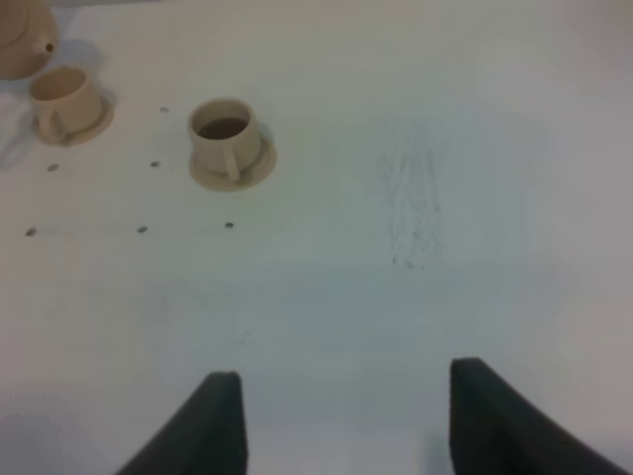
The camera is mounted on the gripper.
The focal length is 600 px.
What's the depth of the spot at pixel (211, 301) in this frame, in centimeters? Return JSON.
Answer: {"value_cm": 38.7}
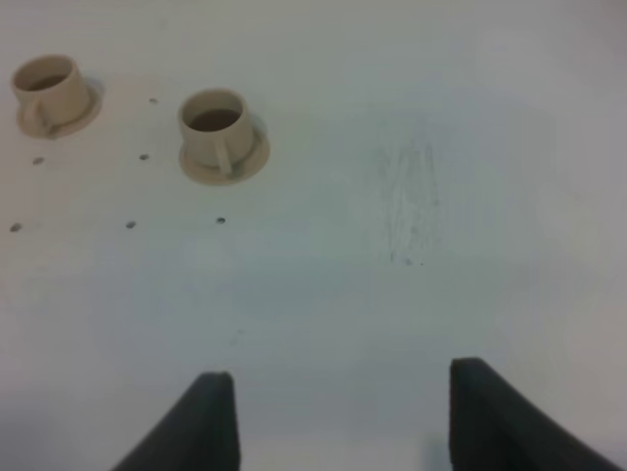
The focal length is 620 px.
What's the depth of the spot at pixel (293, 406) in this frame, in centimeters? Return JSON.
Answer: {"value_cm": 34.1}
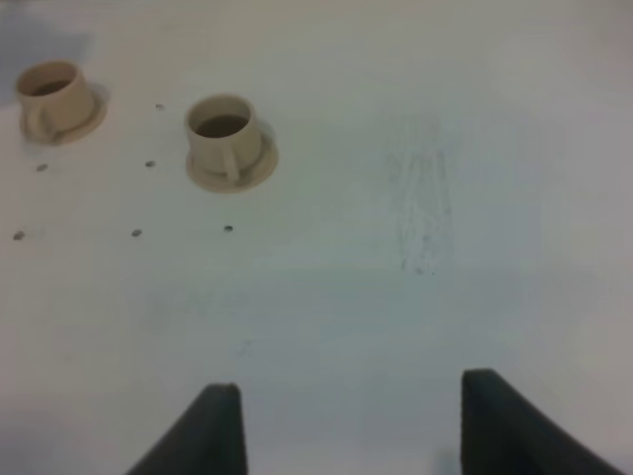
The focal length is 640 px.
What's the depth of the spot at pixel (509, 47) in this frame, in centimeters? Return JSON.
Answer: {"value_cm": 53.0}
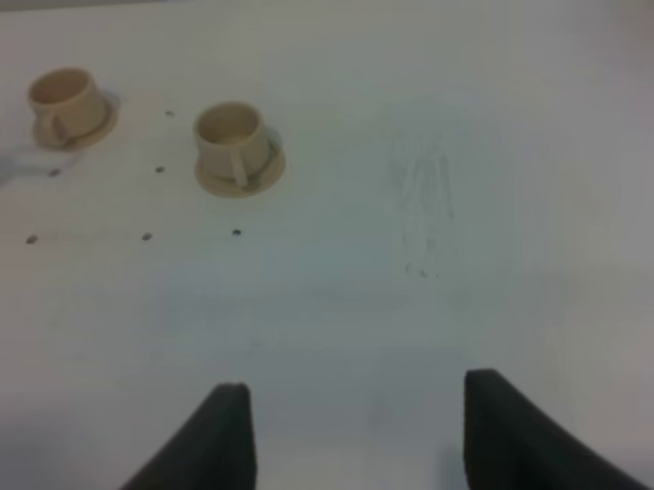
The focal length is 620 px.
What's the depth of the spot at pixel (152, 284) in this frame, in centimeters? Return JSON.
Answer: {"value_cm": 40.3}
